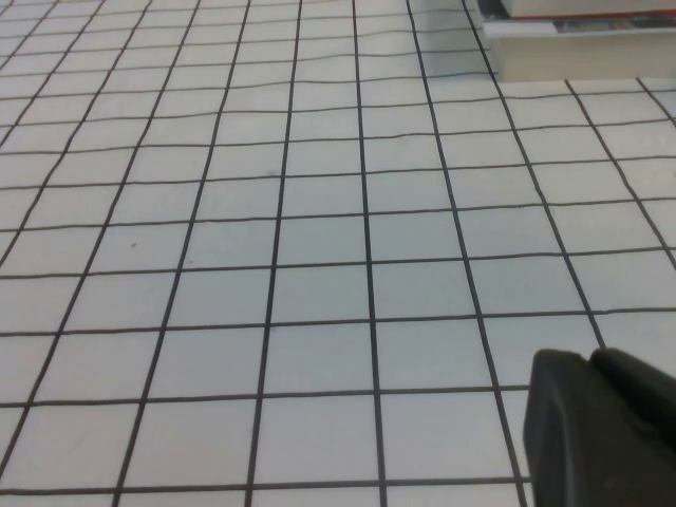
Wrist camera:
If you measured straight from the spot at (x=642, y=279) to the spot at (x=50, y=323) with a ruler, what would you get?
Options: 31 centimetres | 16 centimetres
31 centimetres
How far off is the spot at (x=642, y=279) from whoever took this picture?
Options: 20 centimetres | 32 centimetres
32 centimetres
What's the distance between the spot at (x=6, y=287) and the spot at (x=530, y=219)?
Options: 60 centimetres | 30 centimetres
30 centimetres
Along the viewing direction, how far away is the spot at (x=448, y=224)?
Options: 76 centimetres | 37 centimetres
37 centimetres
Depth estimate for the spot at (x=6, y=287), please.
Options: 19 centimetres | 37 centimetres | 73 centimetres
37 centimetres
